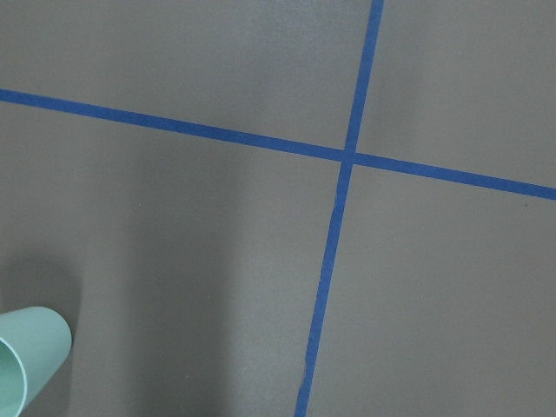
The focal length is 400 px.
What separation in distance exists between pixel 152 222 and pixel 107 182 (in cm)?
5.2

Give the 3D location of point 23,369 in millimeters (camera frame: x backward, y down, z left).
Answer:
(-268, 109, 171)

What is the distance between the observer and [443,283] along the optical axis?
355 millimetres

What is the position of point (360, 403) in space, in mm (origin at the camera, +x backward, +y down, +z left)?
(-358, 176, -73)

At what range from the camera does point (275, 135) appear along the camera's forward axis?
0.346 metres

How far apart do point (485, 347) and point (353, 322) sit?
0.398ft

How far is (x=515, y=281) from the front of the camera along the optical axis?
1.166 ft

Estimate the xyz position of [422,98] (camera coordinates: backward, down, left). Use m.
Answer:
(-0.347, -0.094, -0.125)

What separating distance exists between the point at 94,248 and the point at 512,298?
372 millimetres

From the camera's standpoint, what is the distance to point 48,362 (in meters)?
0.304

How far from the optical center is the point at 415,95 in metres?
0.347

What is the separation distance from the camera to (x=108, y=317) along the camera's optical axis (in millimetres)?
350

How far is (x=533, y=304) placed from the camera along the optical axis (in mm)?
357

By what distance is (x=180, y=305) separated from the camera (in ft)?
1.152

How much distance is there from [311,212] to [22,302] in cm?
26.4

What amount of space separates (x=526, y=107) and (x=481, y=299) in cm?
17.3

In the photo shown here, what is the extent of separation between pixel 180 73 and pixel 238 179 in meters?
0.103

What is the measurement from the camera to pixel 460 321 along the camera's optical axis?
35.6 cm
